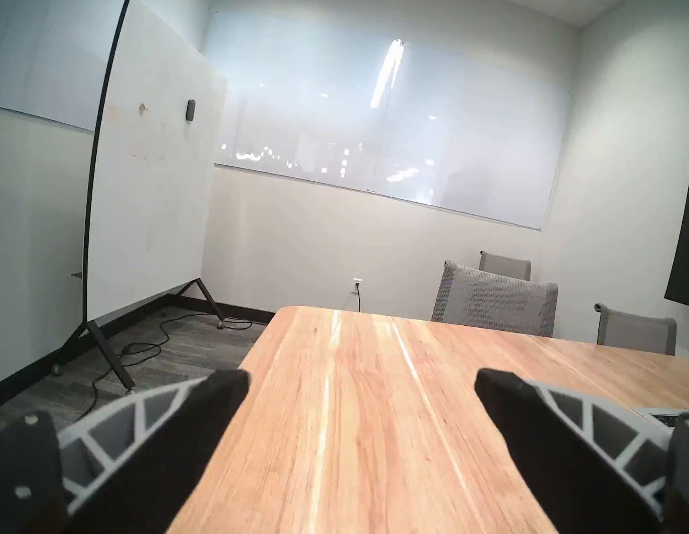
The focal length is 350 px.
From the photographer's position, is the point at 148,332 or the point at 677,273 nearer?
the point at 677,273

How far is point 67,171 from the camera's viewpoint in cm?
158.9

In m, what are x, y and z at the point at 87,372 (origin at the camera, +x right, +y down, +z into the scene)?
(-1.416, 0.565, 1.751)

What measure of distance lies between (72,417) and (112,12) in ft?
6.62

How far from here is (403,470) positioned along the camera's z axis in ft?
1.20

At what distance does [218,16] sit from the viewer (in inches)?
104.50

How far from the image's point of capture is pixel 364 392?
1.768 ft

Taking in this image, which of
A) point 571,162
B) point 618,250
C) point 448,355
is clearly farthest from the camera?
point 571,162

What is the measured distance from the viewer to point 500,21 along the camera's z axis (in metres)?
2.61

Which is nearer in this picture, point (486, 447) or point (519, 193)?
point (486, 447)

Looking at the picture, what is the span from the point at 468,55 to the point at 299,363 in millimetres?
3004

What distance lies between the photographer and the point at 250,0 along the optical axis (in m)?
2.63

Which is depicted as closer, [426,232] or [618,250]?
[618,250]

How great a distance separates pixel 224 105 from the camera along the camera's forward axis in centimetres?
254.3

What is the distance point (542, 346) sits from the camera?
98.2 cm

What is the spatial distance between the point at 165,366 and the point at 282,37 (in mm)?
2583

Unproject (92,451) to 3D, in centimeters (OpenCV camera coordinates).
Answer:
(-5.2, 3.7, 6.2)

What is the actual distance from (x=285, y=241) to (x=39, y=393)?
193.7 cm

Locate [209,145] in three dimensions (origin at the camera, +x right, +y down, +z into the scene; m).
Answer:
(-0.969, -0.873, 2.471)

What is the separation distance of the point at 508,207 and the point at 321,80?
6.091 feet

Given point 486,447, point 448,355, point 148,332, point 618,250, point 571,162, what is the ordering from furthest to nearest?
point 571,162 > point 148,332 > point 618,250 > point 448,355 > point 486,447

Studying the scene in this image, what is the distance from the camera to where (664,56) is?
160.0cm

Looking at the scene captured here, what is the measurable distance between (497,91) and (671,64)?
4.392ft
